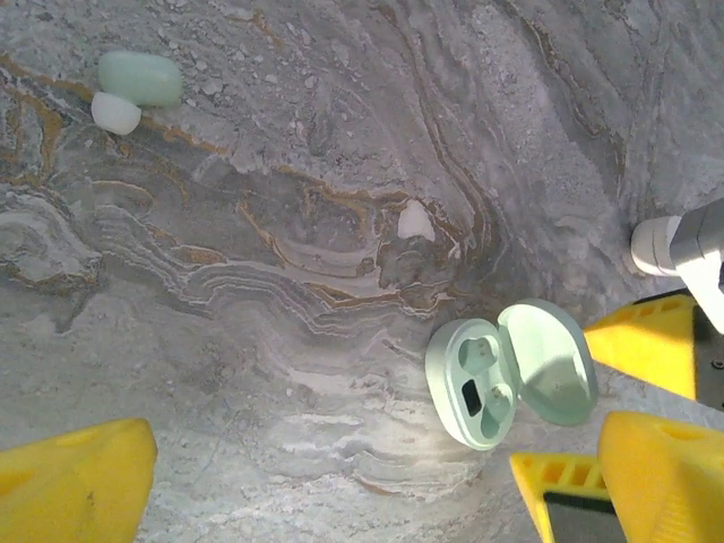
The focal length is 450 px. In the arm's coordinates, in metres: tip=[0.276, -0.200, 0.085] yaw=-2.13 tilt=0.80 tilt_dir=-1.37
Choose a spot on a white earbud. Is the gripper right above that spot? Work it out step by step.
White earbud: pixel (115, 113)
Where the gripper would land: (248, 388)
Gap right in the image ~ -0.044 m
Gap up in the image ~ 0.081 m
Image right, in the arm's axes = (cos(yaw), sin(yaw)) = (cos(-2.13), sin(-2.13)) = (-0.531, -0.848)
Image up, in the arm's axes = (-sin(yaw), cos(yaw)) = (0.848, -0.531)
Move = gap right * image right + gap up * image up = -0.044 * (-0.531, -0.848) + 0.081 * (0.848, -0.531) = (0.092, -0.006) m
Target = tip + move = (0.276, -0.200) + (0.092, -0.006) = (0.368, -0.206) m
Length of the move = sqrt(0.092**2 + (-0.006)**2) = 0.092 m
Lined up (within 0.02 m)? 0.092 >= 0.02, so no
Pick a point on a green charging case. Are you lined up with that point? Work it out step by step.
Green charging case: pixel (509, 375)
Where the gripper would land: (248, 388)
Gap right in the image ~ 0.118 m
Gap up in the image ~ -0.004 m
Image right, in the arm's axes = (cos(yaw), sin(yaw)) = (cos(-2.13), sin(-2.13)) = (-0.531, -0.848)
Image up, in the arm's axes = (-sin(yaw), cos(yaw)) = (0.848, -0.531)
Move = gap right * image right + gap up * image up = 0.118 * (-0.531, -0.848) + (-0.004) * (0.848, -0.531) = (-0.066, -0.098) m
Target = tip + move = (0.276, -0.200) + (-0.066, -0.098) = (0.210, -0.298) m
Length of the move = sqrt((-0.066)**2 + (-0.098)**2) = 0.118 m
Lined up (within 0.02 m)? 0.118 >= 0.02, so no
